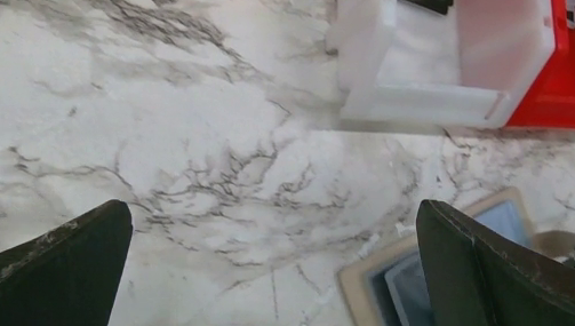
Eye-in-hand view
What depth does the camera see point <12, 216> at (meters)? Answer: It's about 0.263 meters away.
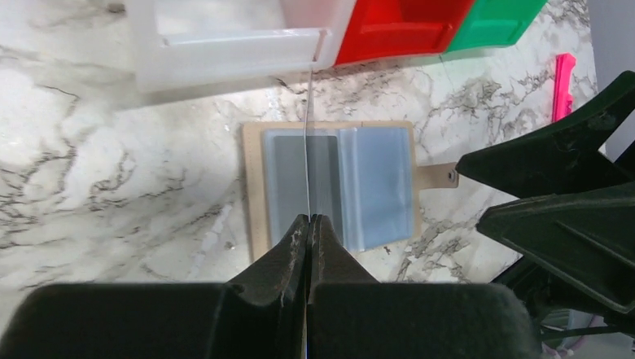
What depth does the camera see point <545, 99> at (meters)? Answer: It's about 0.457 meters away.
